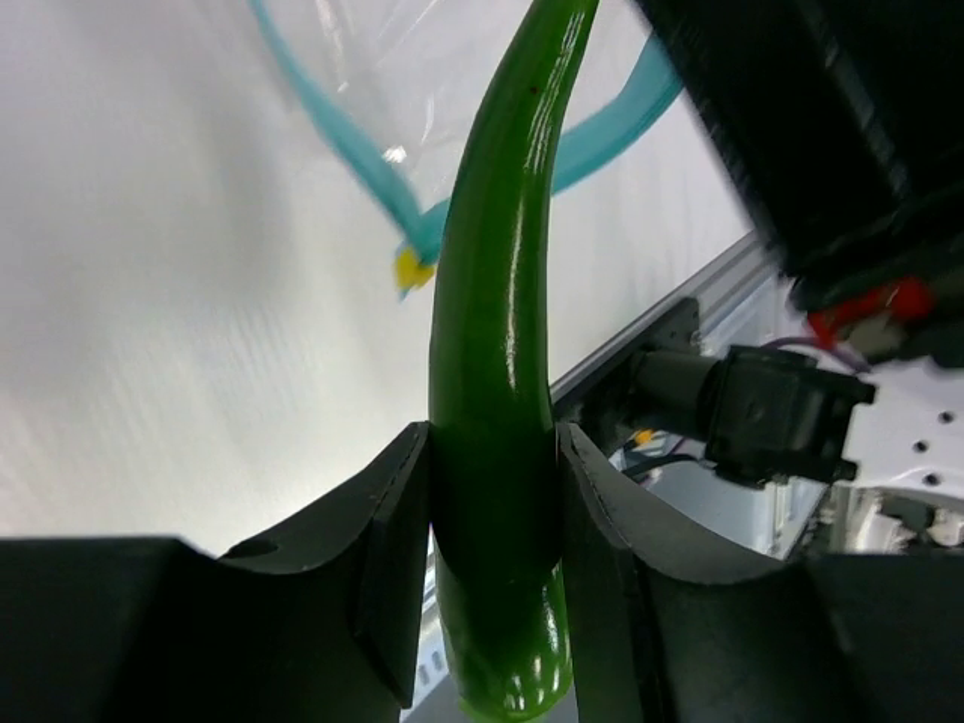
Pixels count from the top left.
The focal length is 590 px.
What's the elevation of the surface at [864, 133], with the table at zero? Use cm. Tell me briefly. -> It's 19.0 cm up.
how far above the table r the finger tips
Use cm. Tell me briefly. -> The drop is 12.5 cm.
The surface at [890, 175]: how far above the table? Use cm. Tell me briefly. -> It's 19.5 cm up.
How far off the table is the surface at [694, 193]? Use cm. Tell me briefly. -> It's 0.0 cm up.
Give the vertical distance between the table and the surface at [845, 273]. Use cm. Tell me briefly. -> It's 19.2 cm up.
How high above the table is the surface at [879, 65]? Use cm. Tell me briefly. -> It's 19.0 cm up.
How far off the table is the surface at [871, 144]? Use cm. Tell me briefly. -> It's 19.1 cm up.
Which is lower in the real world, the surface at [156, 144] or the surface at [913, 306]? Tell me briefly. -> The surface at [156, 144] is lower.
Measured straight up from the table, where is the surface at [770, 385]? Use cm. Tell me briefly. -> It's 11.0 cm up.
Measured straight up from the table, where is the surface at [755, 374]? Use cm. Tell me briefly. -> It's 9.9 cm up.
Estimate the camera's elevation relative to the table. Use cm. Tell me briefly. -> The camera is at 21.9 cm.
